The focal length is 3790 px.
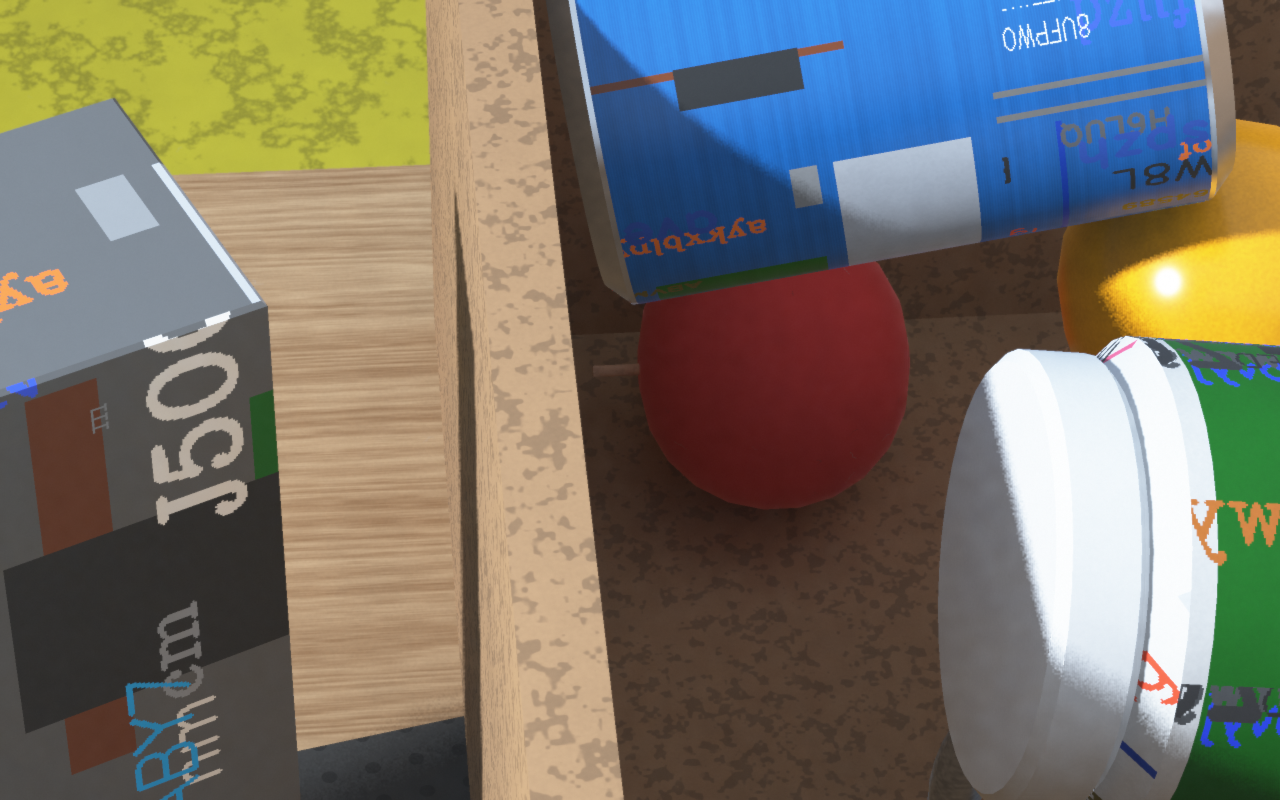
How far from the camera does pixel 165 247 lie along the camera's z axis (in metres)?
0.602

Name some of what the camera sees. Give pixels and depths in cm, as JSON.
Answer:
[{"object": "jar", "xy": [1116, 575], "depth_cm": 58.2}]

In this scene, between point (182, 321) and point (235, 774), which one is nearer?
point (182, 321)

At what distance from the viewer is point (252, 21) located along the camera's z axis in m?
2.461

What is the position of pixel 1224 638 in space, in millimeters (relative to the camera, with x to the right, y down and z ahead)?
(90, 37, 582)

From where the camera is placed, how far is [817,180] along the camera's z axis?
631mm

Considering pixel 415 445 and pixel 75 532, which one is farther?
pixel 415 445

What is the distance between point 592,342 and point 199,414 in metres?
0.289

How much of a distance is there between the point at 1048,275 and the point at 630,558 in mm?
129

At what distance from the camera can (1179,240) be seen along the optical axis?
67.1cm

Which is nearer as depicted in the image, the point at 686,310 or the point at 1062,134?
the point at 1062,134

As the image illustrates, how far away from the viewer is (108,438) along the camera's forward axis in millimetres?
594

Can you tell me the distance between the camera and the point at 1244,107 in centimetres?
85.7

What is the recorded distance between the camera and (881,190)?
0.634m

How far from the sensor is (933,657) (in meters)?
0.810

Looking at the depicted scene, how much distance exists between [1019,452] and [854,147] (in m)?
0.060

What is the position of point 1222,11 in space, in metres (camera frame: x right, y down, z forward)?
(0.096, -0.064, 0.625)

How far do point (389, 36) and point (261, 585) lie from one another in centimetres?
184.1
